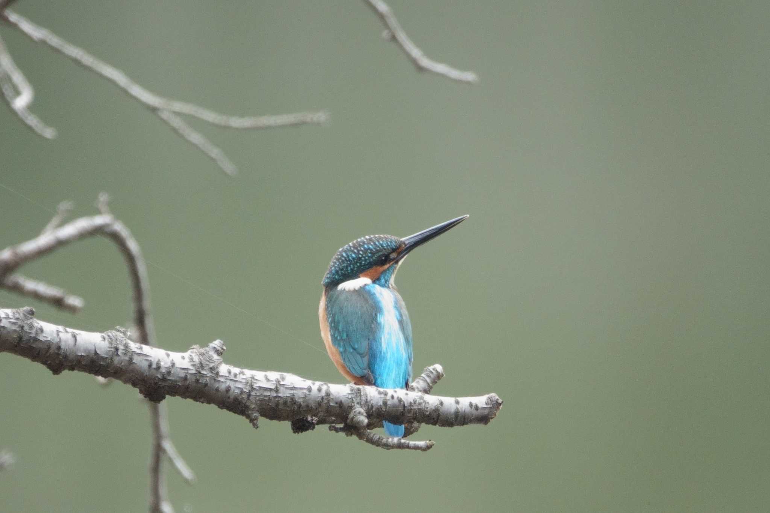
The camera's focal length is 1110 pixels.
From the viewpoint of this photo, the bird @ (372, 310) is 25 inches away.
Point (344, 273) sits 26 inches from the camera.
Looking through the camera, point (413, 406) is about 19 inches away.
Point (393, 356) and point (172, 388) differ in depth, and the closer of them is point (172, 388).
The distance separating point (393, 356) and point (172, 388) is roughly 8 inches.
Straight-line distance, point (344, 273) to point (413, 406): 8 inches.
